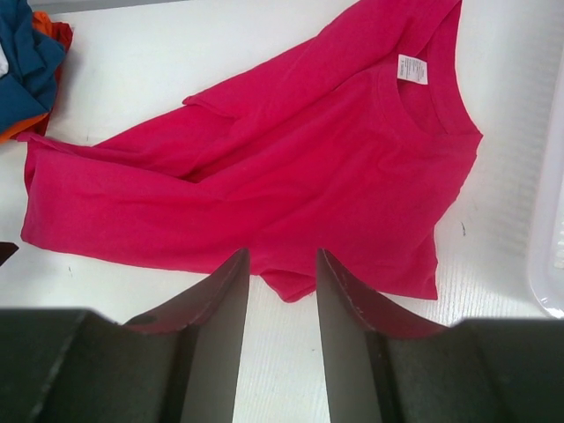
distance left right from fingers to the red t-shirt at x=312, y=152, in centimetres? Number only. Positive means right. +3.5
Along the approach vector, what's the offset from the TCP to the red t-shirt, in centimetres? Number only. 22.9
